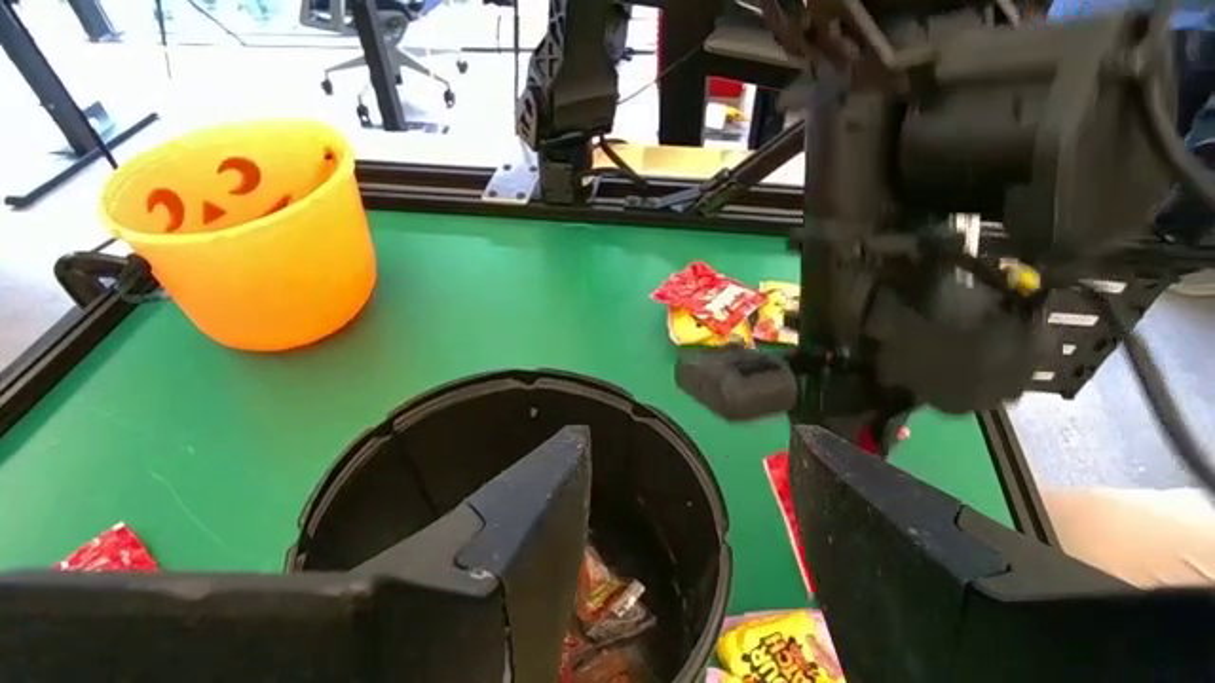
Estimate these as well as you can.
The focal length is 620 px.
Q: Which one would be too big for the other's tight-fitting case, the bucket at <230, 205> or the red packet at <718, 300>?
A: The bucket.
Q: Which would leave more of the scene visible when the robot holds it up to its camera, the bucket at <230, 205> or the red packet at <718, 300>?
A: The red packet.
